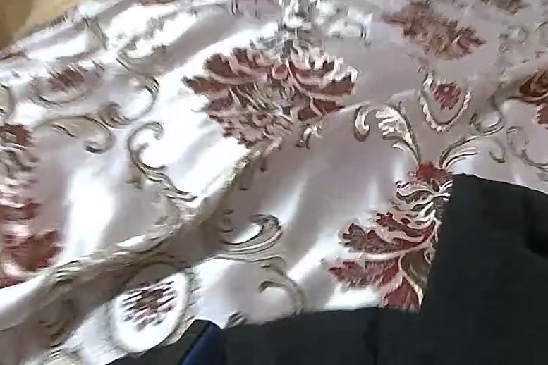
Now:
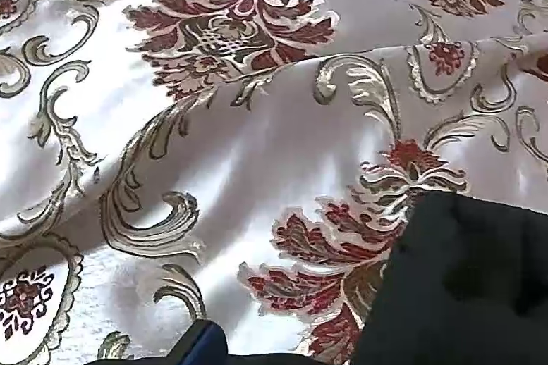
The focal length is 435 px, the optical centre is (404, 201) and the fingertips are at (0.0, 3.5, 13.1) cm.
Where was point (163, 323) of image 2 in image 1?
[270, 306]
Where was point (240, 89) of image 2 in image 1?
[300, 135]
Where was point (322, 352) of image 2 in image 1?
[394, 310]
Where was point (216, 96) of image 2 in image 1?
[284, 140]
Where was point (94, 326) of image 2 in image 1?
[216, 313]
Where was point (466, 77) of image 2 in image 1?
[464, 109]
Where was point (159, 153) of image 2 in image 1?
[246, 186]
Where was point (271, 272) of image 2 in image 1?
[345, 262]
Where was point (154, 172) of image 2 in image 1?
[243, 201]
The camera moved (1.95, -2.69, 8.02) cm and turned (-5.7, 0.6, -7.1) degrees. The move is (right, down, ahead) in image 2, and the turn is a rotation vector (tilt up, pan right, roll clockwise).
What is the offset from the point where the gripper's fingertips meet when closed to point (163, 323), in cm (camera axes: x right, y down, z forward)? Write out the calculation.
Match in image 1: (270, 306)
Lens distortion: too large to triangulate
Depth ~ 16.2 cm
Right of the camera ~ -10.5 cm
Down from the camera ~ 5.3 cm
From the fingertips = (right, down, depth) - fingertips = (-10.5, 5.3, 16.2) - (0.0, 3.5, 13.1) = (-10.5, 1.8, 3.1) cm
Would the fingertips close on that exact spot? no
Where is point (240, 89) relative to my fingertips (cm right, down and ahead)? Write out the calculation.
Match in image 1: (300, 135)
Lens distortion: too large to triangulate
Depth ~ 22.4 cm
Right of the camera ~ -9.2 cm
Down from the camera ~ -6.2 cm
From the fingertips = (right, down, depth) - fingertips = (-9.2, -6.2, 22.4) - (0.0, 3.5, 13.1) = (-9.2, -9.7, 9.3) cm
Would the fingertips close on that exact spot? no
